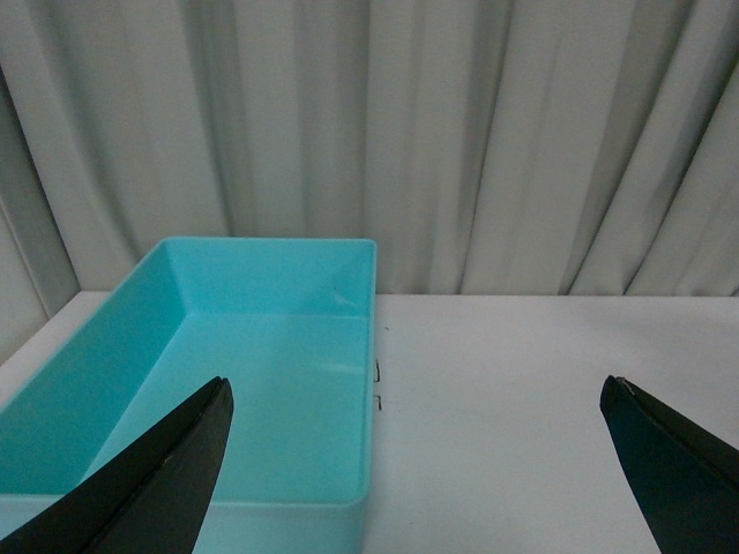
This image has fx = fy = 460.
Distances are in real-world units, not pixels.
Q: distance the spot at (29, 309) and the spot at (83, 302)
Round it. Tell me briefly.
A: It comes to 7cm.
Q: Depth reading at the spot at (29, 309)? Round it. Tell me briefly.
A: It's 53cm away.
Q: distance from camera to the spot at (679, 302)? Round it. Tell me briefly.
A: 61cm from the camera.
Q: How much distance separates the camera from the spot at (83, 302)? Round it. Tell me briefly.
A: The depth is 59cm.
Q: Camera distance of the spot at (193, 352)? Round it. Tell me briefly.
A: The depth is 50cm.
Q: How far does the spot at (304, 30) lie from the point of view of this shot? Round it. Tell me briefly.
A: I'd estimate 43cm.
